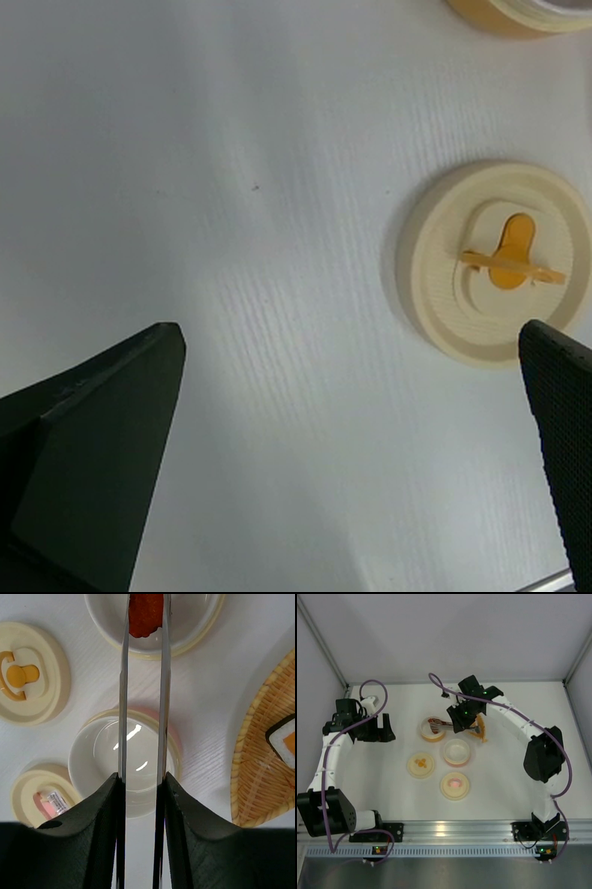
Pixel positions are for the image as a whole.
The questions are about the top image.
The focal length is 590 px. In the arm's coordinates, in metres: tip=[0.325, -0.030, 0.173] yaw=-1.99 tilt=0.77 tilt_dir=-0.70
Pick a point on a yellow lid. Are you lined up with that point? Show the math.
Yellow lid: at (498, 262)
Going straight down, the gripper lands at: (270, 258)
Error right in the picture ≈ 0.112 m
Error up in the picture ≈ -0.003 m
Picture right, in the arm's axes = (cos(yaw), sin(yaw)) = (cos(-1.99), sin(-1.99)) = (-0.407, -0.913)
Picture up, in the arm's axes = (-sin(yaw), cos(yaw)) = (0.913, -0.407)
Move = error right × picture right + error up × picture up = 0.112 × (-0.407, -0.913) + (-0.003) × (0.913, -0.407) = (-0.048, -0.101) m
Target = tip + move = (0.325, -0.030) + (-0.048, -0.101) = (0.277, -0.131) m
Length of the move = √((-0.048)² + (-0.101)²) = 0.112 m
Lined up (within 0.02 m)? 0.112 ≥ 0.02, so no
